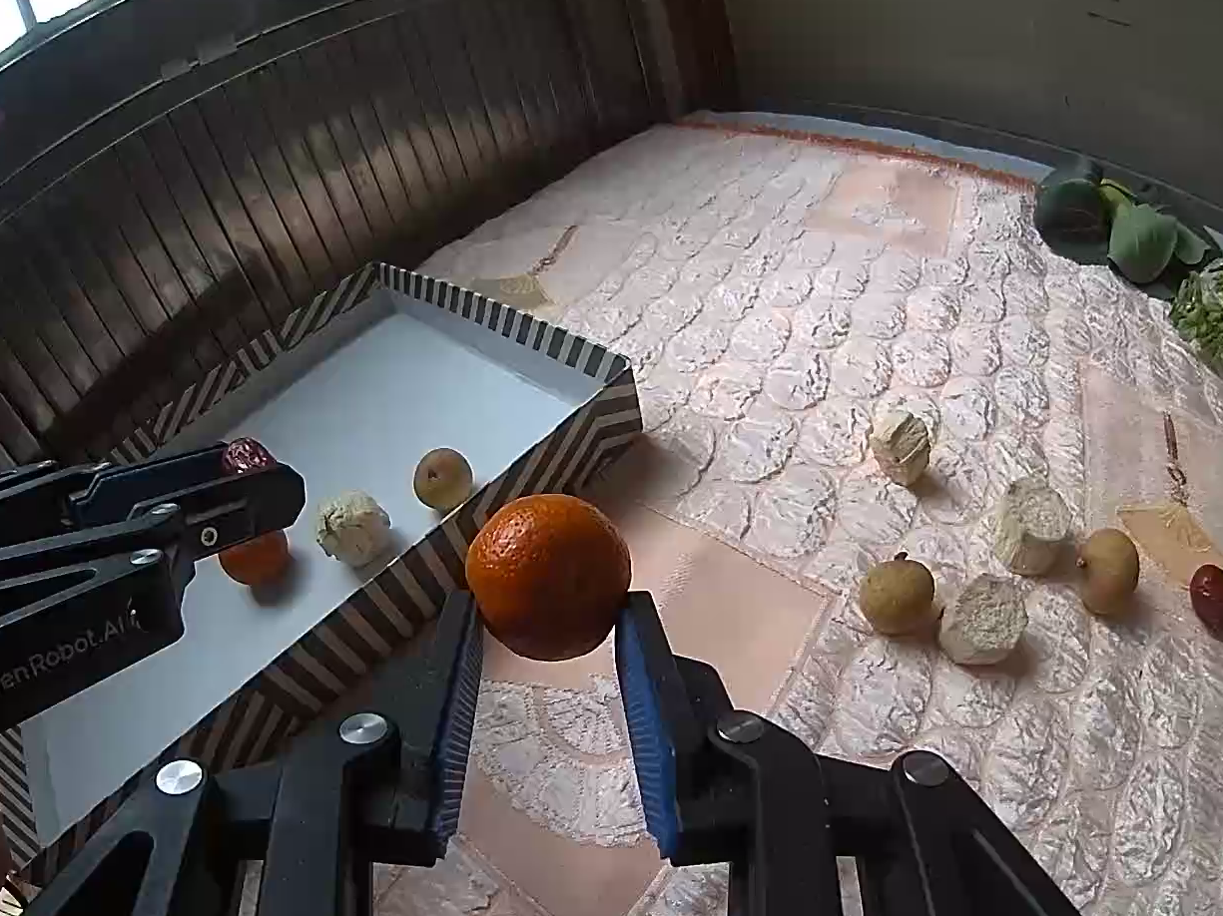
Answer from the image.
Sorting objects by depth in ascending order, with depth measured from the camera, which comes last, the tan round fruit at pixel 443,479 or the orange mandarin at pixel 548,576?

the tan round fruit

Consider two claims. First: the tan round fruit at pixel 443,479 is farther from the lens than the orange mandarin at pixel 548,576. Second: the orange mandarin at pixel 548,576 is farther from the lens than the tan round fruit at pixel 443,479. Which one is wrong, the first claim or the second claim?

the second claim

